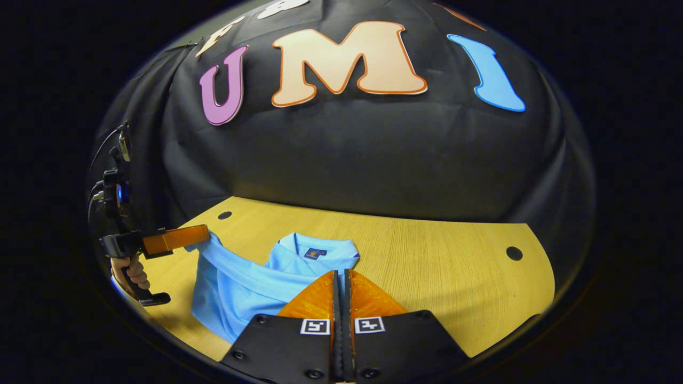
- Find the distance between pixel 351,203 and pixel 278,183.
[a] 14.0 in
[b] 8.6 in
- b
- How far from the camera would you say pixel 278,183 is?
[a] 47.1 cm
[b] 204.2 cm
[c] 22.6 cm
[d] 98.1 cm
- a
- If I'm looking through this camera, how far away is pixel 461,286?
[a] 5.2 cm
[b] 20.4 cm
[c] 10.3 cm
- b
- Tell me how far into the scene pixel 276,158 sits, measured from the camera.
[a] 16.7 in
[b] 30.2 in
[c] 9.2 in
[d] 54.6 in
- a
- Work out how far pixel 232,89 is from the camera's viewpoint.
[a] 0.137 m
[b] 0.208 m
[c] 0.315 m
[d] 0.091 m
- c
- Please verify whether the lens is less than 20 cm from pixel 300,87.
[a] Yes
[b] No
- b
